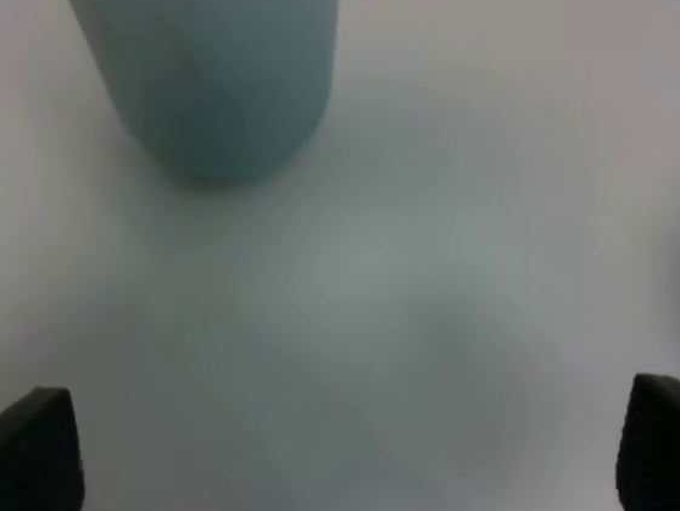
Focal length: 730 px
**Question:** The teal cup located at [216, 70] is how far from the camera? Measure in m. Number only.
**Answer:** 0.176

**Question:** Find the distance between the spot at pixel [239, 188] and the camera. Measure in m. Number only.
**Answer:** 0.221

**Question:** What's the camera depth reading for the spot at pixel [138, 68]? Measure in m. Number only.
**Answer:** 0.179

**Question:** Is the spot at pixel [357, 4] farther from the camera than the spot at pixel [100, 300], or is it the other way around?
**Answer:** spot at pixel [357, 4]

